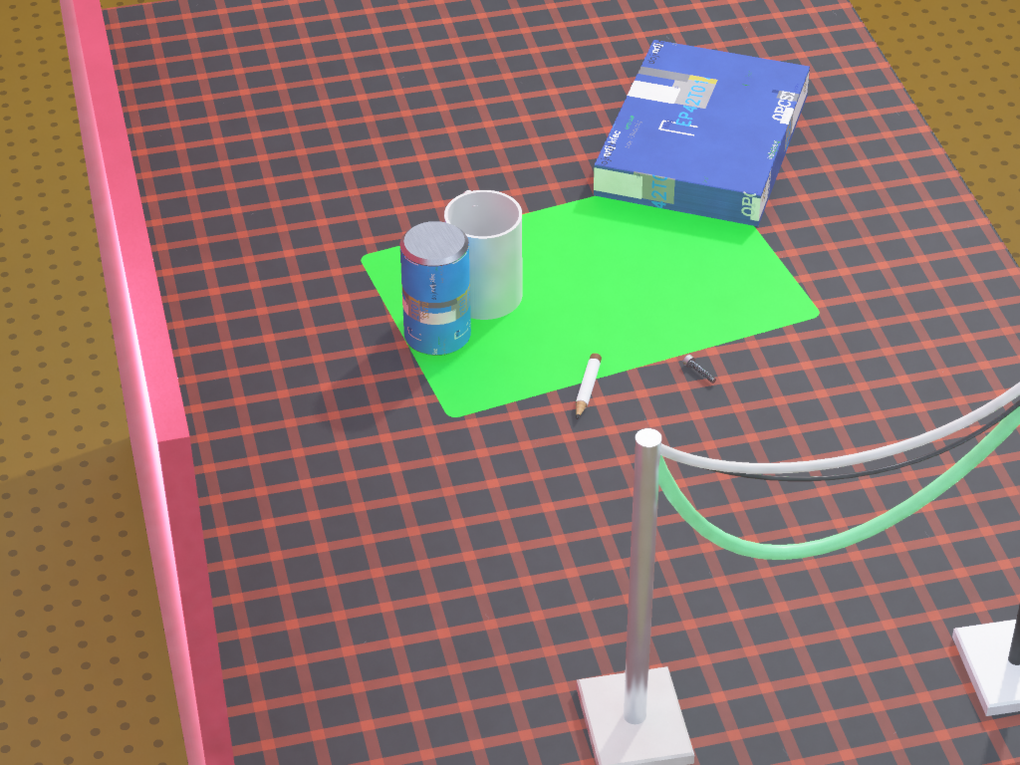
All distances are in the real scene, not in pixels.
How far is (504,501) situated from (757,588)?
0.814 ft

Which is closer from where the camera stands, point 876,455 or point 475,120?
point 876,455

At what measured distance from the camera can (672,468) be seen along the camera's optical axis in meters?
2.152

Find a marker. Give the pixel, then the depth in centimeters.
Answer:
[588, 382], 222.2 centimeters

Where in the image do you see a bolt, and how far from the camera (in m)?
(697, 368), 2.243 m

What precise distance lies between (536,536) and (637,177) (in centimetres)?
49.7

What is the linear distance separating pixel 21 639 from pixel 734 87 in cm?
115.1

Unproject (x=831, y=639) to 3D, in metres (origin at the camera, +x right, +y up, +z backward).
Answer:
(0.277, -0.222, -1.997)

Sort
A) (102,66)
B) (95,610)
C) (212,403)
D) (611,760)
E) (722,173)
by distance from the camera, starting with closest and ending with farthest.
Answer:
1. (102,66)
2. (611,760)
3. (212,403)
4. (722,173)
5. (95,610)

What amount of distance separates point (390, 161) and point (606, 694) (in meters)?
0.784

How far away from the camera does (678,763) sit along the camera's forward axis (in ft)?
6.210

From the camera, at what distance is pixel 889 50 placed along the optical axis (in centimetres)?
387.8

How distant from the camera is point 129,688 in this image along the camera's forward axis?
286.6 cm

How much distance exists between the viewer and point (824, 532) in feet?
6.861

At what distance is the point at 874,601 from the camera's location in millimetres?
2030

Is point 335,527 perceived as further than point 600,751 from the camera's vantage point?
Yes

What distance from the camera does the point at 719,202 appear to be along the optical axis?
241.0 cm

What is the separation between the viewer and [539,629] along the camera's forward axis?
2.008 m

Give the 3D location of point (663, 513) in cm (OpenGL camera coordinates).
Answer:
(14.0, -11.9, -211.0)
